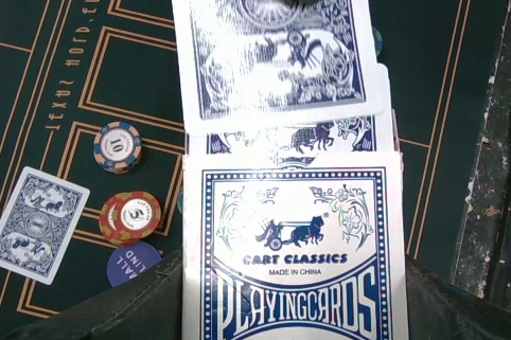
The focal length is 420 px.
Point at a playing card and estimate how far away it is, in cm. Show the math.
Location: (42, 212)
Endpoints: (16, 272), (55, 177)
Apparent span = sqrt((55 - 16)^2 + (272 - 177)^2) = 103 px
Physical span ≈ 8.8 cm
Depth = focal length * physical span / apparent span = 420 * 8.8 / 103 = 35.9 cm
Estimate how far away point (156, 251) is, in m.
0.352
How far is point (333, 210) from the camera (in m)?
0.122
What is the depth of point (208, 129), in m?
0.129
